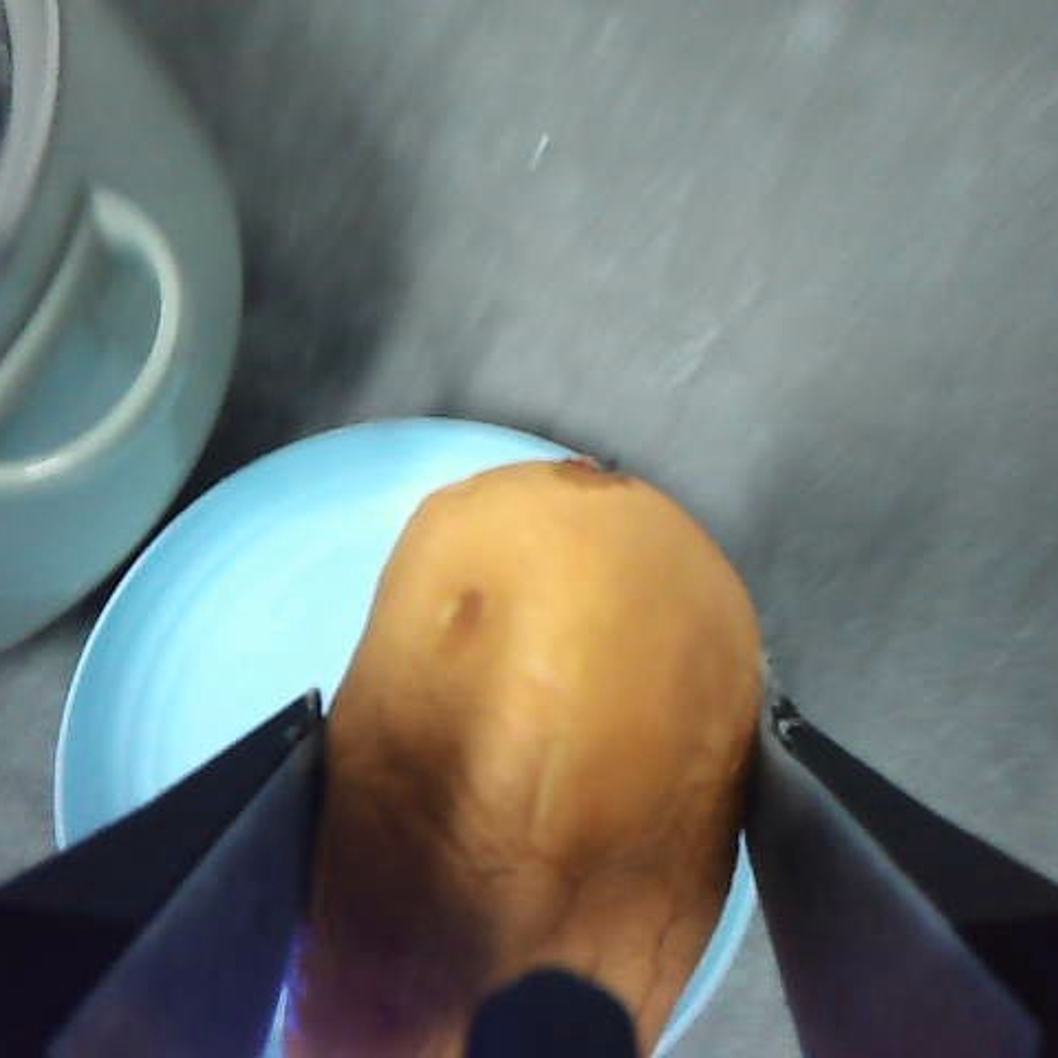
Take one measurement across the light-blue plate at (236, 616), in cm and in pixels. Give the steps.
True span ≈ 15.6 cm
Edge pixels: (56, 813), (435, 420)
Apparent span = √((435 − 56)² + (813 − 420)²) = 546 px
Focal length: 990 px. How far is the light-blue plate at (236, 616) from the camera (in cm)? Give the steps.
Depth = focal length × true span ÷ apparent span = 990 × 15.6 ÷ 546 = 28.3 cm
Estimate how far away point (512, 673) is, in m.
0.099
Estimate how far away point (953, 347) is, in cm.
32.8
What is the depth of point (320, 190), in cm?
35.3
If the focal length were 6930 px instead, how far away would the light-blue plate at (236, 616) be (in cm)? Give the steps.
Depth = focal length × true span ÷ apparent span = 6930 × 15.6 ÷ 546 = 198.0 cm
